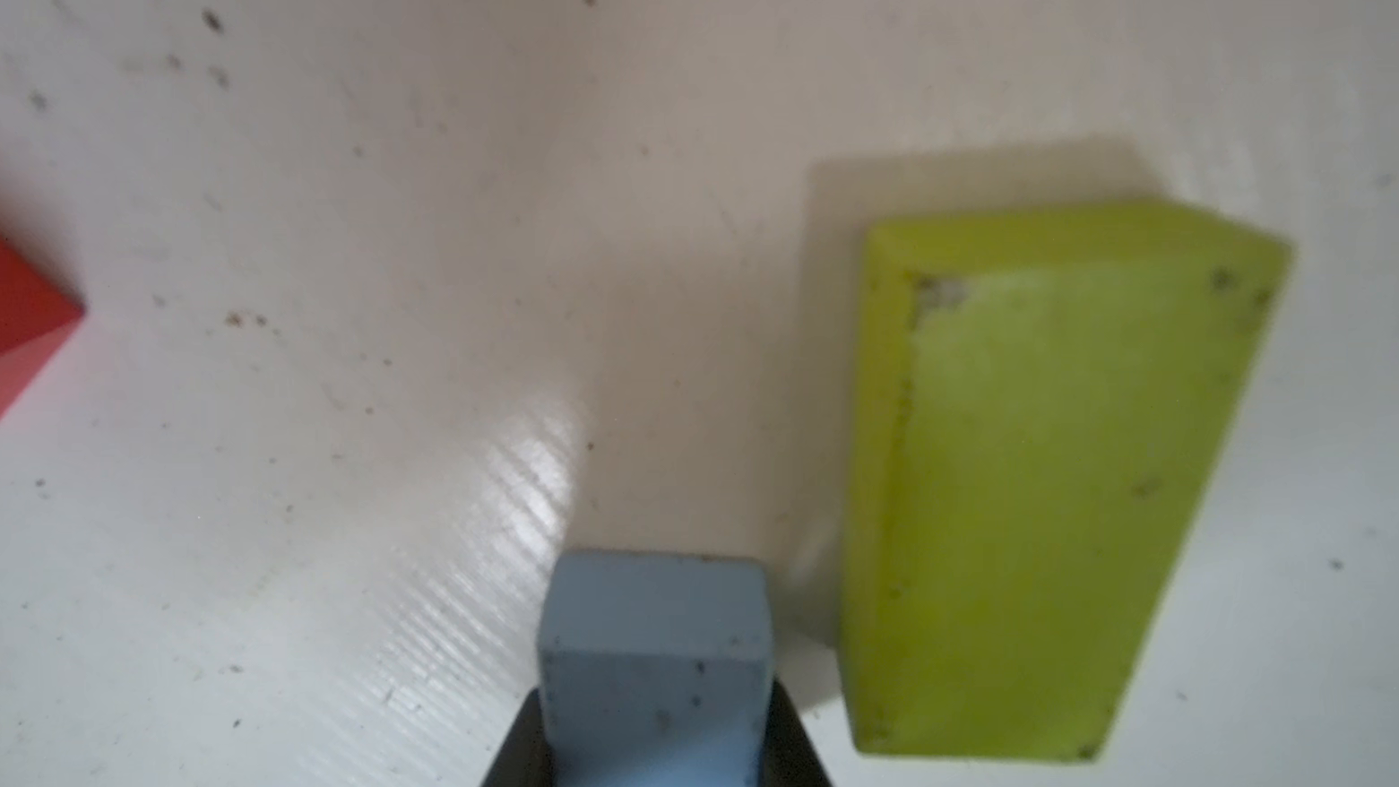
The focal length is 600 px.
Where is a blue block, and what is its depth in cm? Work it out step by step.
Position in the image: (658, 629)
Endpoints: (544, 725), (761, 741)
Apparent size = sqrt((761 - 544)^2 + (741 - 725)^2) = 218 px
Real size: about 2.9 cm
Distance = focal length * real size / apparent size = 600 * 2.9 / 218 = 8.0 cm
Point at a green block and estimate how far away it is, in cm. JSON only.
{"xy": [1057, 334], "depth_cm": 5.2}
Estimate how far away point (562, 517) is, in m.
0.085
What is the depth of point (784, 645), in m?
0.092
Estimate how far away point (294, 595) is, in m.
0.093
